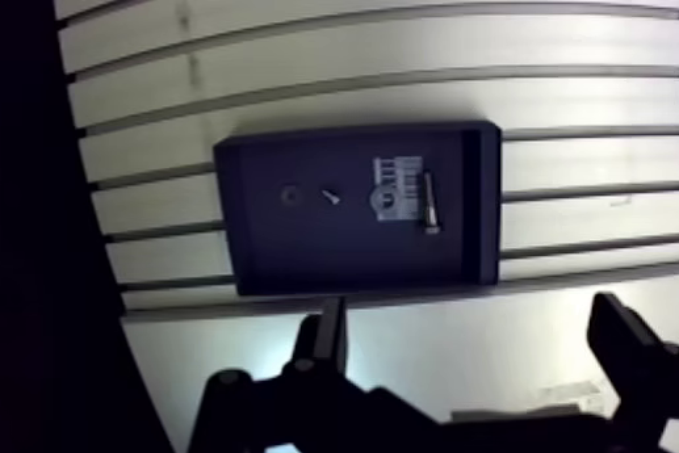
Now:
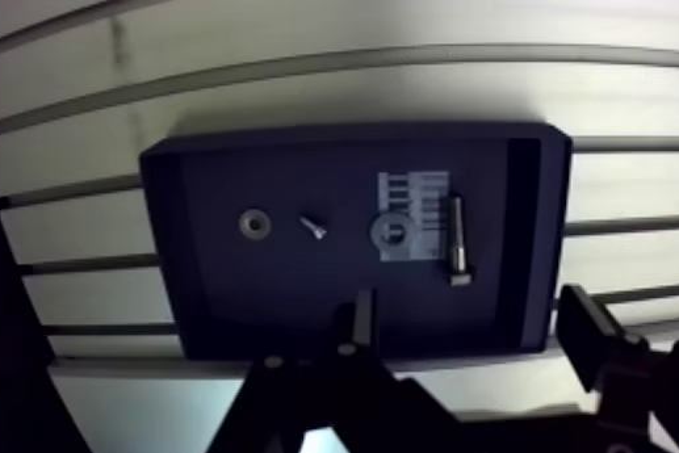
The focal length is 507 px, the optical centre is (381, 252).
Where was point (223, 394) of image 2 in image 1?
[268, 329]
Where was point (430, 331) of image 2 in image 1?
[415, 273]
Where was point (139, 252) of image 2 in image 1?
[208, 220]
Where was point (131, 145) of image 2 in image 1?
[202, 141]
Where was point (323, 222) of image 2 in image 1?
[338, 193]
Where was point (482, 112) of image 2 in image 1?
[444, 115]
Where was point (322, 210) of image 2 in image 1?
[336, 185]
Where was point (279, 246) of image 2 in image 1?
[307, 211]
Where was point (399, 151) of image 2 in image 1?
[388, 143]
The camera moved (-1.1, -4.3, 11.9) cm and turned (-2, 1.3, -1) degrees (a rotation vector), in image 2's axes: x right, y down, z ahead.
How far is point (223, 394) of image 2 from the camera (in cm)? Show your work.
Match in image 1: (268, 329)
Lens distortion: too large to triangulate
Estimated depth ≈ 31.0 cm
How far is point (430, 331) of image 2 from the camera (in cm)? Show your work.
Match in image 1: (415, 273)
Lens distortion: small
With the camera's turn undone = (415, 273) rotated by (2, -1.3, 1) degrees = (403, 256)
Shift in y = 256 − 331 = -75 px
Pixels from centre = 256 − 252 = 4 px
Depth = (focal length × move down − pixels from centre × move ahead) ÷ shift = (507 × (-4.3) − 4 × 11.9) ÷ (-75) = (-2180.1 − 47.6) ÷ (-75) = -2227.7 ÷ (-75) = 29.7 cm
